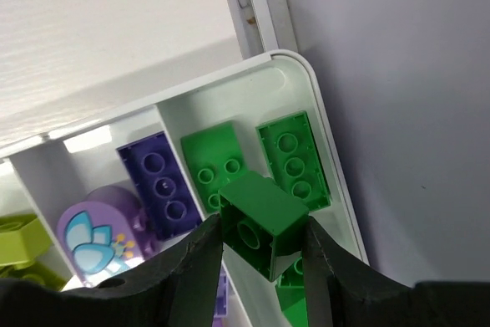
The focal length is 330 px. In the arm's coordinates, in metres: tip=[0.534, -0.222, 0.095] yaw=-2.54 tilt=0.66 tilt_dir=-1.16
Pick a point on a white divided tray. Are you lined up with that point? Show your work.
White divided tray: at (75, 160)
Spot straight below the gripper: (262, 222)
Error right in the image ≈ -0.107 m
Error up in the image ≈ 0.021 m
Image right, in the arm's axes = (cos(yaw), sin(yaw)) = (cos(-2.54), sin(-2.54)) = (-0.824, -0.566)
Image up, in the arm's axes = (-sin(yaw), cos(yaw)) = (0.566, -0.824)
Move = error right · image right + error up · image up = -0.107 · (-0.824, -0.566) + 0.021 · (0.566, -0.824) = (0.100, 0.043) m
Target = tip + move = (0.534, -0.222) + (0.100, 0.043) = (0.634, -0.179) m
Distance to move = √(0.100² + 0.043²) = 0.109 m
Lined up (within 0.02 m)? 0.109 ≥ 0.02, so no
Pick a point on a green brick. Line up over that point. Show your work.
Green brick: at (286, 137)
Spot straight below the gripper: (262, 222)
Error right in the image ≈ 0.021 m
Error up in the image ≈ 0.033 m
Image right, in the arm's axes = (cos(yaw), sin(yaw)) = (cos(-2.54), sin(-2.54)) = (-0.824, -0.566)
Image up, in the arm's axes = (-sin(yaw), cos(yaw)) = (0.566, -0.824)
Move = error right · image right + error up · image up = 0.021 · (-0.824, -0.566) + 0.033 · (0.566, -0.824) = (0.001, -0.039) m
Target = tip + move = (0.534, -0.222) + (0.001, -0.039) = (0.535, -0.261) m
Distance to move = √(0.001² + (-0.039)²) = 0.039 m
Lined up already (within 0.02 m)? 0.039 ≥ 0.02, so no
